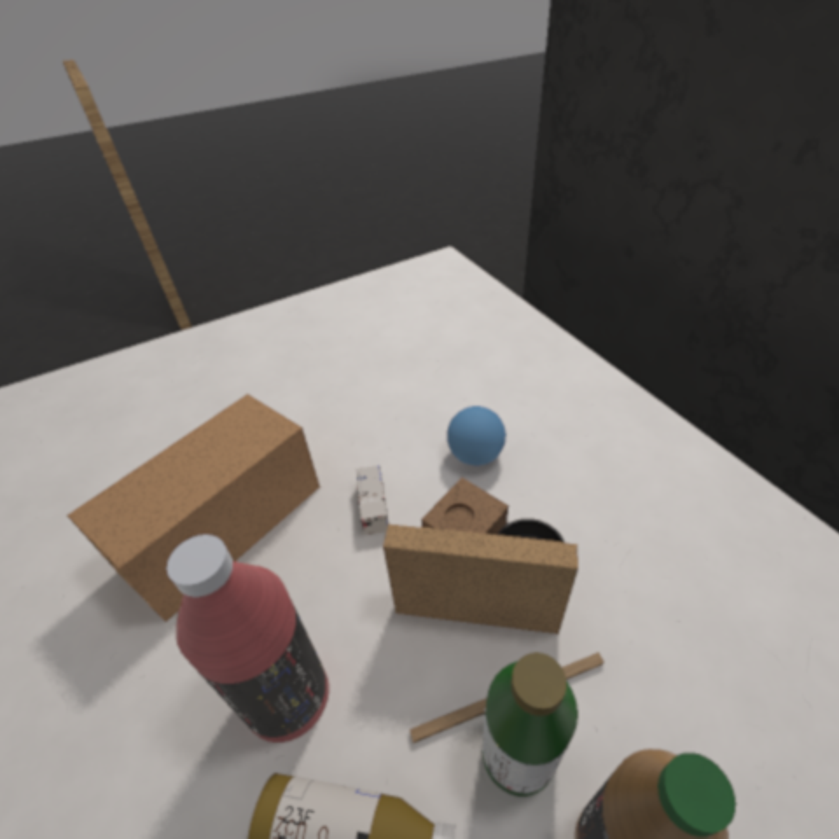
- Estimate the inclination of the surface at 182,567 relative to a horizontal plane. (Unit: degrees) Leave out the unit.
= 0
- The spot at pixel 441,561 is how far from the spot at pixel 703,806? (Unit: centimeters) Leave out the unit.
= 21.8
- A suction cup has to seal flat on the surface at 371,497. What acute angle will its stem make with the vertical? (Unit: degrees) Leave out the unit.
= 0
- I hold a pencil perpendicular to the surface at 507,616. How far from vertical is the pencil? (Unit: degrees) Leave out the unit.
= 90
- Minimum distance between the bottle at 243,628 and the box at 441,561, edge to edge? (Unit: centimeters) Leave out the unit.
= 7.4
